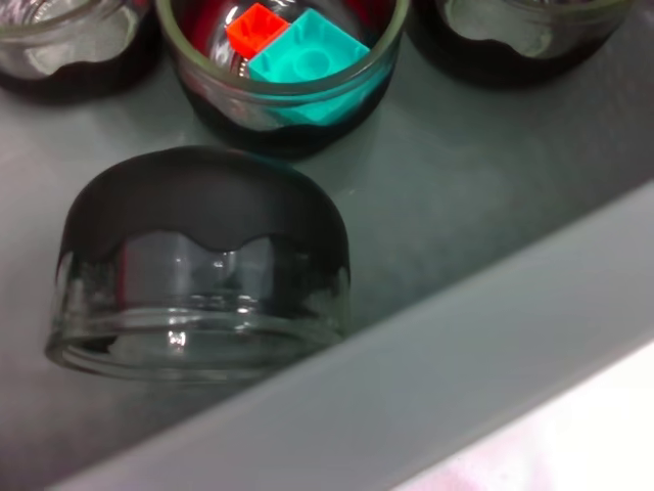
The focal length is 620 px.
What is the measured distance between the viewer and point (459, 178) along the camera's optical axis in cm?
22.7

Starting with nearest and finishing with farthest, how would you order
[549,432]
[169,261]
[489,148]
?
1. [169,261]
2. [549,432]
3. [489,148]

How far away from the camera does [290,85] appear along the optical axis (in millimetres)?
183

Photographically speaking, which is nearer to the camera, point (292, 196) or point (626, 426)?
point (292, 196)

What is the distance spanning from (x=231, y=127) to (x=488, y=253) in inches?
3.89

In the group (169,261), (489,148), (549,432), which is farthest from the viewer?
(489,148)

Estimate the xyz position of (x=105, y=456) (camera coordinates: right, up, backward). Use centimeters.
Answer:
(-6.6, -6.4, -19.5)

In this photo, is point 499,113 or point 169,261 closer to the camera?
point 169,261

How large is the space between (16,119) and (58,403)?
103 mm

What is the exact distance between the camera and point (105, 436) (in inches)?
7.75

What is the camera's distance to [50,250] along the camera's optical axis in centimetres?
21.3

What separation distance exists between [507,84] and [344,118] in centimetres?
7.2

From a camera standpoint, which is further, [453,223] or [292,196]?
[453,223]

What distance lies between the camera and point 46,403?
199 mm

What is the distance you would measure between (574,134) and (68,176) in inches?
7.25

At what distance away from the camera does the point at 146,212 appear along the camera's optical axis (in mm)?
144

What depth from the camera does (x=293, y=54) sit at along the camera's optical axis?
22.1 cm

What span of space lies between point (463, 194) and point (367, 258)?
4.3 cm

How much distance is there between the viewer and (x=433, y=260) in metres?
0.217

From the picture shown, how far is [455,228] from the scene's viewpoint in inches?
8.69

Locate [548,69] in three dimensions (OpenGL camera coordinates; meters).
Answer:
(0.083, 0.066, -0.229)

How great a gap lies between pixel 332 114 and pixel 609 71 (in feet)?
0.384

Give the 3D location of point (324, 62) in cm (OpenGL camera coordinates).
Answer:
(0.2, 6.6, -22.0)
